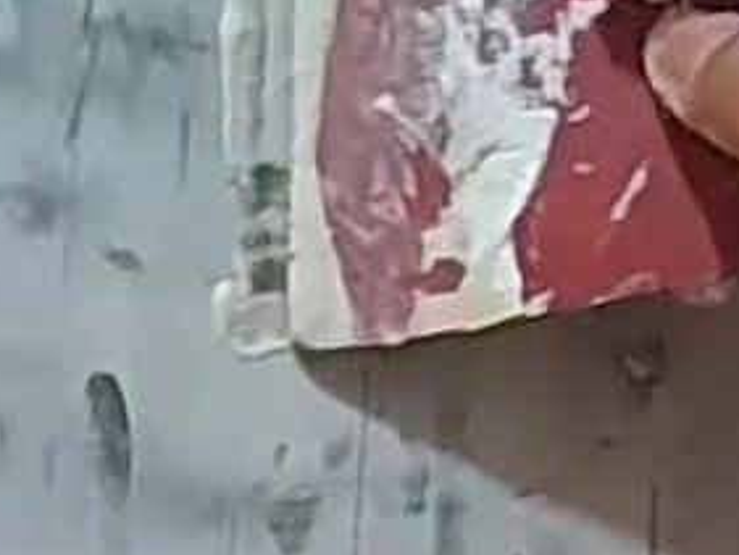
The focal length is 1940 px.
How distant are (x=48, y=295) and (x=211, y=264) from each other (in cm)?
3.0

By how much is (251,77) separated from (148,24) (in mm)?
21

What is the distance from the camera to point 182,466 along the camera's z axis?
0.351 meters

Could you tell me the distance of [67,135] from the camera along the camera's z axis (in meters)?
0.348

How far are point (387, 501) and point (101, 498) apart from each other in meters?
0.053

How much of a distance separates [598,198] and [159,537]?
0.099 meters

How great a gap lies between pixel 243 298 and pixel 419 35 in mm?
58

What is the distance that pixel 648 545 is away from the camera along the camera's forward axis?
1.254 feet

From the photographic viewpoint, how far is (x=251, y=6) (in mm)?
361

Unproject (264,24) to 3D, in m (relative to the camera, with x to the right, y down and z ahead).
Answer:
(-0.019, -0.047, 0.361)

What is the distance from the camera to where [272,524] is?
356mm

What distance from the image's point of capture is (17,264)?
0.343m

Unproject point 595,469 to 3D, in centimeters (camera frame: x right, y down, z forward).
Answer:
(4.4, 3.8, 37.8)

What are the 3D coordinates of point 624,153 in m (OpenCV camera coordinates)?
(0.046, -0.022, 0.349)

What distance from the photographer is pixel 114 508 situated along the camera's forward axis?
347mm

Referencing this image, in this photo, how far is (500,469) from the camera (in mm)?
372

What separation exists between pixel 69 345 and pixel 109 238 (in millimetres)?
20

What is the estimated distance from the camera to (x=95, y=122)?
1.149 ft
